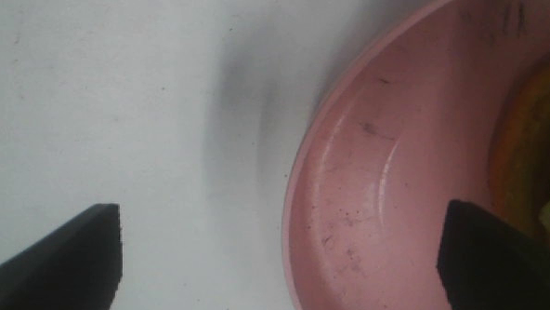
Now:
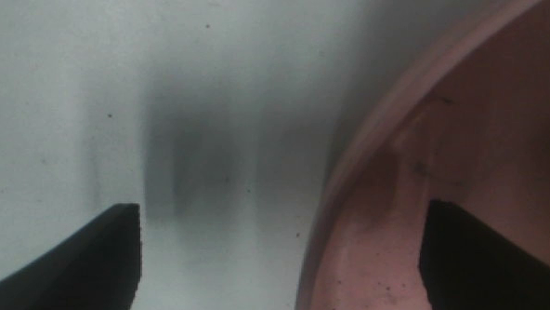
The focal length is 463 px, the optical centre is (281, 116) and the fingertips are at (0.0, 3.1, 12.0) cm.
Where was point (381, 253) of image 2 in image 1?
[342, 188]
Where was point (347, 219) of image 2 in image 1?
[318, 162]
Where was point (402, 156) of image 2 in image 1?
[355, 118]
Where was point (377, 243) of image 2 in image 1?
[339, 180]
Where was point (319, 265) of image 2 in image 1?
[298, 190]
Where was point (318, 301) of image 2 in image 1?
[297, 218]
